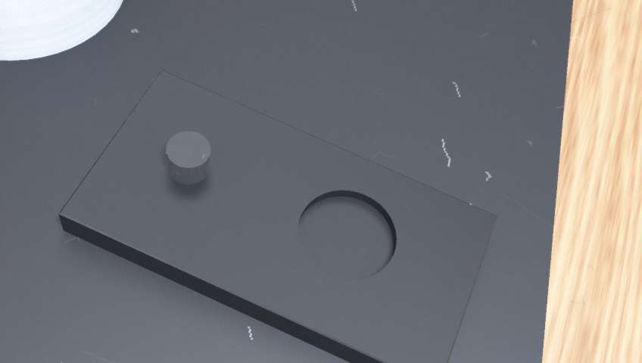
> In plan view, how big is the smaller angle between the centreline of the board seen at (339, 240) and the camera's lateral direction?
About 23°
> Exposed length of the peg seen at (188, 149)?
About 0.4in
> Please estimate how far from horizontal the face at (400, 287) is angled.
About 0°
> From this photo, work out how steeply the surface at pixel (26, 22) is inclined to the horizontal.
About 87°
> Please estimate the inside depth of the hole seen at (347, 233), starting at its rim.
About 0.2in
